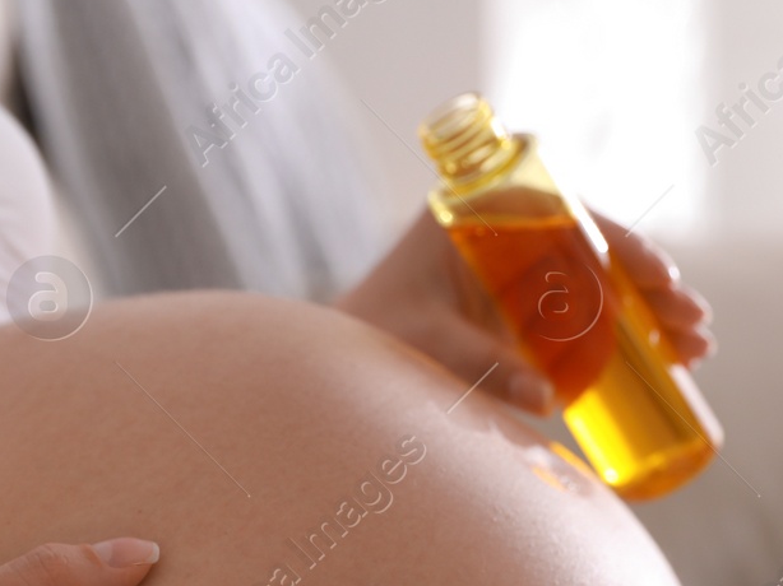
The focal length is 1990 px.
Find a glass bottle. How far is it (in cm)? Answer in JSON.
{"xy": [566, 305], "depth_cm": 57.7}
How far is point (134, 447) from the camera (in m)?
0.51
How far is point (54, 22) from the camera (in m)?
0.97
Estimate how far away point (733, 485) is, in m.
0.95
